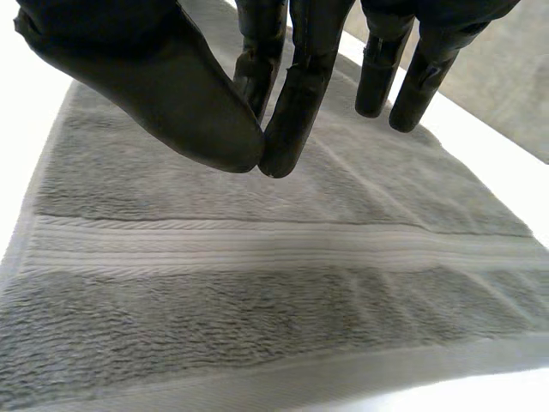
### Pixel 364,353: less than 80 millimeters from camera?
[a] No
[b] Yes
a

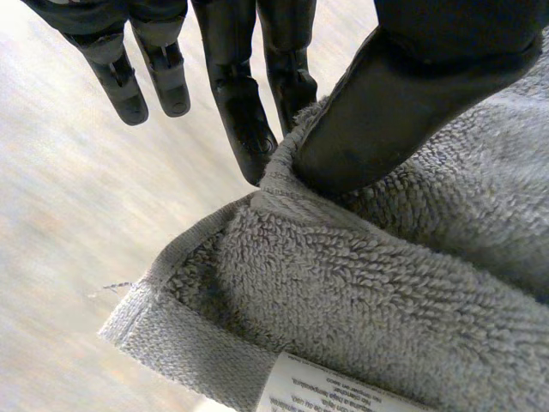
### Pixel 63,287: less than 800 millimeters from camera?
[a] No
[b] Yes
b

